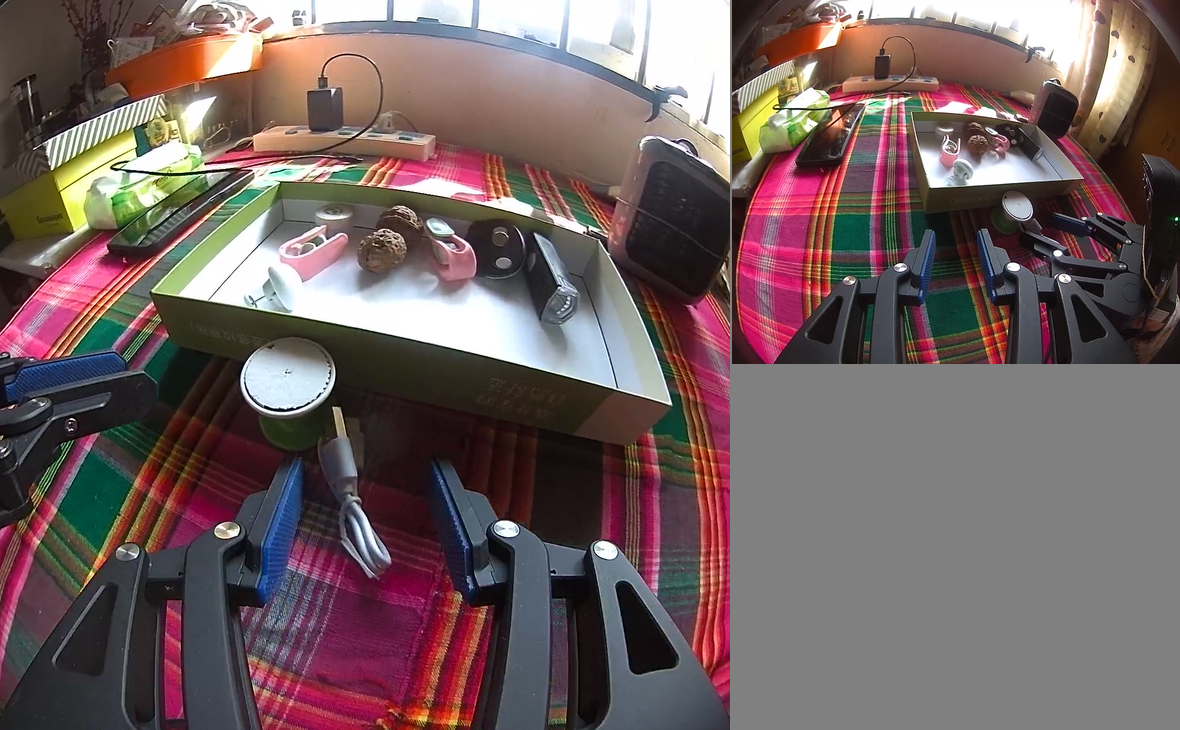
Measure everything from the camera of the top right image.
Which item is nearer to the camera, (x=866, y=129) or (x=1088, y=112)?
(x=866, y=129)

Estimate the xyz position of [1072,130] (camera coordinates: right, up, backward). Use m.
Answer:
(0.415, 0.212, -0.486)

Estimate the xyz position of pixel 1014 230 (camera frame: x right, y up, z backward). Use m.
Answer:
(0.060, -0.041, -0.167)

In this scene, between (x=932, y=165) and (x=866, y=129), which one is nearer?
(x=932, y=165)

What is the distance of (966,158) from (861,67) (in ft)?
1.680

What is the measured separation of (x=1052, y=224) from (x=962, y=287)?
0.420 ft

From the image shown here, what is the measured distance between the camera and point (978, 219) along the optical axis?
17.2 centimetres

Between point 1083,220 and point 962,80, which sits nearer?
point 1083,220

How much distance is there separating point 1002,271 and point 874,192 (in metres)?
0.142

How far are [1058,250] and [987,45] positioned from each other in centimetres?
63.4

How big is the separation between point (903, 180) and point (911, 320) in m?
0.137

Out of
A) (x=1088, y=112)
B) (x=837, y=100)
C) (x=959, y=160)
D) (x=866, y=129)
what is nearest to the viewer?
(x=959, y=160)

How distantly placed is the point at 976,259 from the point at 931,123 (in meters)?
0.194

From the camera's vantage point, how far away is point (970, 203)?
163 millimetres

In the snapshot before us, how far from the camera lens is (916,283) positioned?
71 millimetres

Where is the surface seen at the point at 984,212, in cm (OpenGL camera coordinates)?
(3.1, -2.3, -17.8)

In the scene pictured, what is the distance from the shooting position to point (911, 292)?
6.6cm

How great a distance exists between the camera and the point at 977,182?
0.204m

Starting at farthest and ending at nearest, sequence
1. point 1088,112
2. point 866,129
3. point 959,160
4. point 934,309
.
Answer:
point 1088,112
point 866,129
point 959,160
point 934,309

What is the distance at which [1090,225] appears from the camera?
0.141 m

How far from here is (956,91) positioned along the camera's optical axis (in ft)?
1.435

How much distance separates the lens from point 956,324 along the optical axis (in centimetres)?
10.2

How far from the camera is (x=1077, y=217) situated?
8.30 inches
